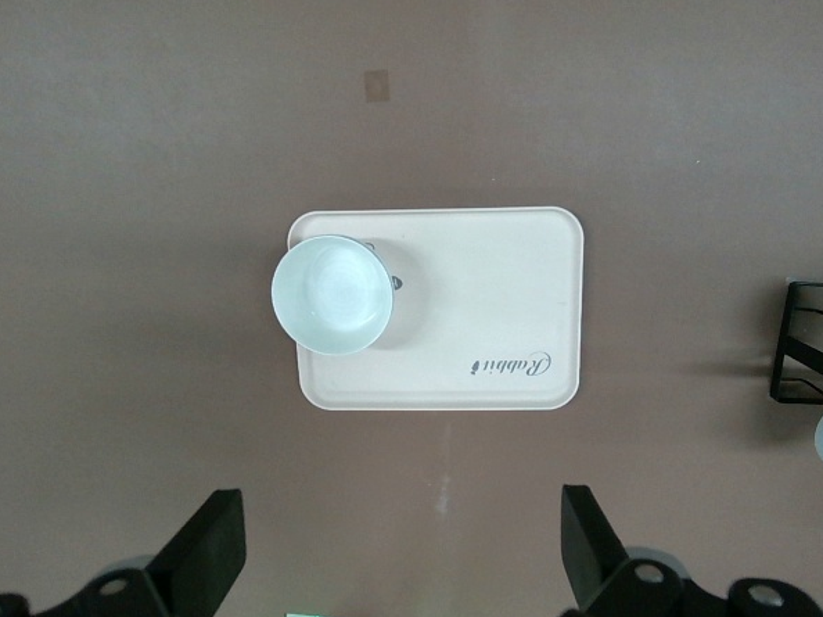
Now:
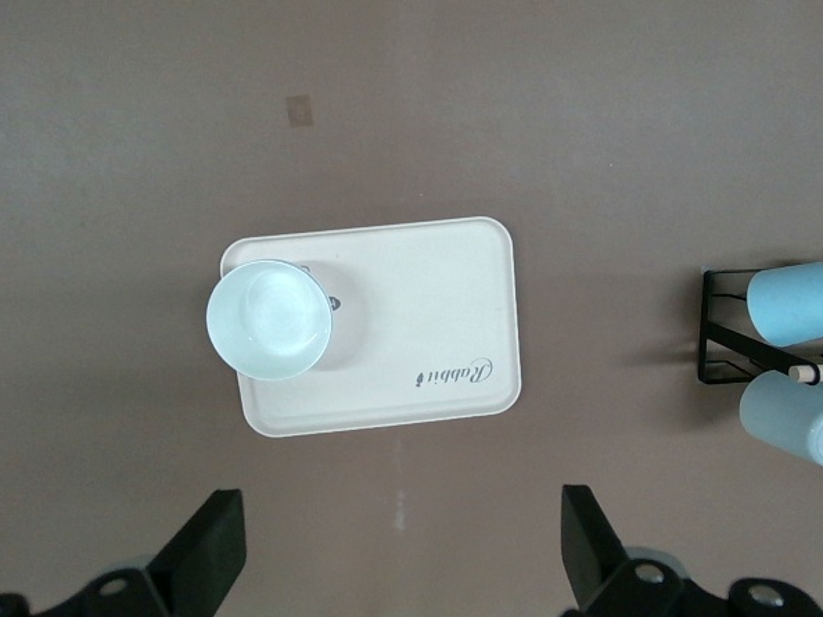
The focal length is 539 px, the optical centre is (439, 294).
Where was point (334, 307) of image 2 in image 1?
[396, 286]
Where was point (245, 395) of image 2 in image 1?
[303, 366]
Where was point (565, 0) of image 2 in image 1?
out of view
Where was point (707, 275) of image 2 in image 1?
[792, 286]
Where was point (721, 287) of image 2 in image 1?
[807, 301]
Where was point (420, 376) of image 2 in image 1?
[476, 364]
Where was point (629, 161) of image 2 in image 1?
[719, 158]
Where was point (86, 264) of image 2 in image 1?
[163, 225]
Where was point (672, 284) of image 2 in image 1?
[752, 293]
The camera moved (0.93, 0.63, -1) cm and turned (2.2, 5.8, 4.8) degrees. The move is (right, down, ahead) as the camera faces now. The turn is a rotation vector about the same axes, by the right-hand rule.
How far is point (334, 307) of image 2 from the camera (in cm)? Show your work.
Same point in image 1: (396, 286)
Lens distortion: small
With the camera's turn undone = (396, 286) rotated by (-2.2, -5.8, -4.8) degrees = (341, 313)
Disparity in x = 341 - 334 = 7 px, too small to triangulate
Depth by eye ≈ 57.7 cm
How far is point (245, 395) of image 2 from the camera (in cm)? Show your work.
Same point in image 1: (303, 366)
Lens distortion: small
With the camera's turn undone = (303, 366) rotated by (-2.2, -5.8, -4.8) degrees = (250, 404)
Disparity in y = 404 - 395 = 9 px, too small to triangulate
Depth by eye ≈ 59.0 cm
